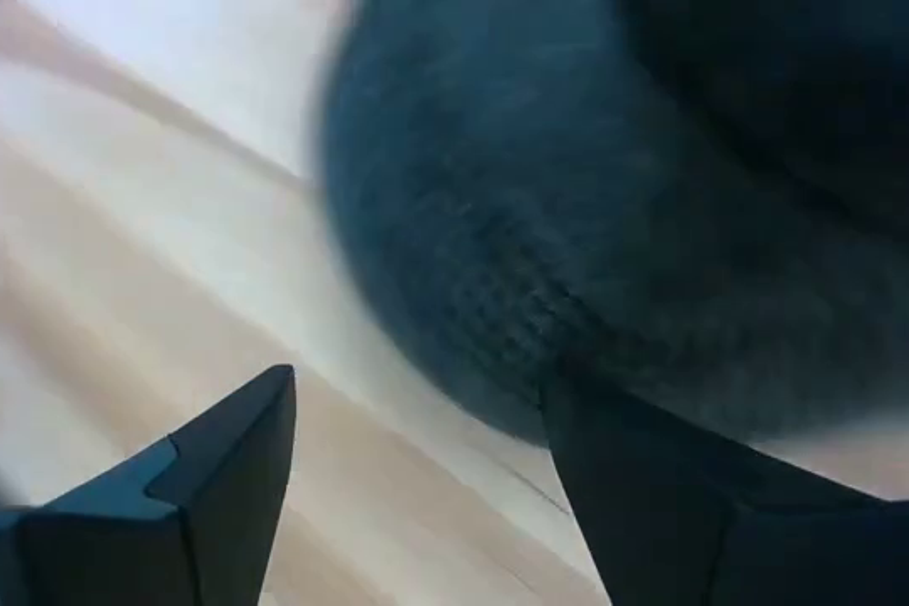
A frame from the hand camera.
The hat @ column 632, row 186 is positioned to the gripper's right.
The approach depth from the fingertips to the hat @ column 632, row 186 is about 1.8 centimetres.
